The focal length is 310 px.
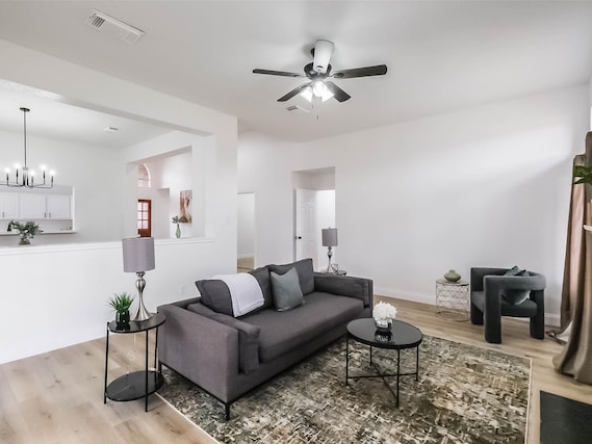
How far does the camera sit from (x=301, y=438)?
6.31 ft

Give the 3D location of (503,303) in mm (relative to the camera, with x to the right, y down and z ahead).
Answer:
(2330, 915, 3541)

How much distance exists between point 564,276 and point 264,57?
3.96 m

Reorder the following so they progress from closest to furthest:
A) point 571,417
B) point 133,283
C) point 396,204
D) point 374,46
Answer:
point 571,417, point 374,46, point 133,283, point 396,204

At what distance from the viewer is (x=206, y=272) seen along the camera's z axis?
4.67 meters

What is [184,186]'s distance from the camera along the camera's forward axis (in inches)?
340

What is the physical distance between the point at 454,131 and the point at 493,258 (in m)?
1.97

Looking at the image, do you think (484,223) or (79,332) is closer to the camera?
(79,332)

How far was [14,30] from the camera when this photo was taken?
2.60m

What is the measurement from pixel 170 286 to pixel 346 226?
3344 mm

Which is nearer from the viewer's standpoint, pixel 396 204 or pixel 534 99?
pixel 534 99

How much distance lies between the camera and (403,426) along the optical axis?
2.04 meters

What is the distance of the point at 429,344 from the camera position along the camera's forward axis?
3.36 meters

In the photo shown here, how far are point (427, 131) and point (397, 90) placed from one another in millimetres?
1361

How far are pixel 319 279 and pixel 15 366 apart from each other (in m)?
3.19

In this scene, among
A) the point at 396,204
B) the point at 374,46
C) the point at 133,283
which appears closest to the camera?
the point at 374,46

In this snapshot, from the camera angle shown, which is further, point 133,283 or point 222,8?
point 133,283

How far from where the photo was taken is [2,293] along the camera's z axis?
2818 millimetres

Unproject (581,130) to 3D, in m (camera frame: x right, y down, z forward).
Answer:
(3.50, -1.13, 3.89)

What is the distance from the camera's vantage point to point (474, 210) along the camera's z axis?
4602mm

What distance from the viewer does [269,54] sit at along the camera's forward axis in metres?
3.01

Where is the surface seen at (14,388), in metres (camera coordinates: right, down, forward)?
(-2.28, 1.35, 2.41)

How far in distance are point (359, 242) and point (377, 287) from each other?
2.83 ft
